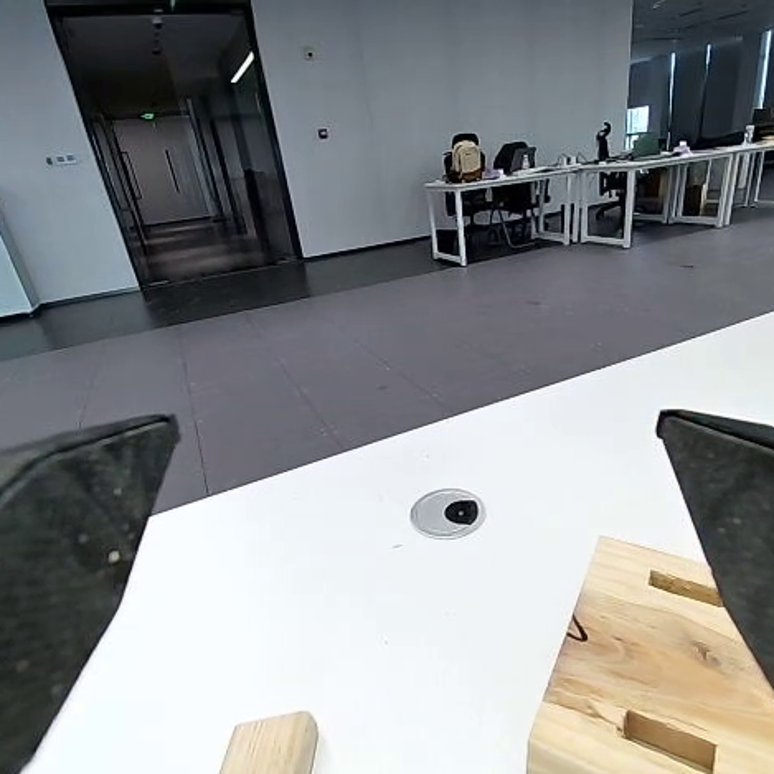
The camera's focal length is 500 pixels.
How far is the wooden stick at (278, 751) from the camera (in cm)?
24.4
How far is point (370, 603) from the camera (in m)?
0.335
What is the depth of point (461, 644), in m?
0.296
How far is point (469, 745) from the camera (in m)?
0.243
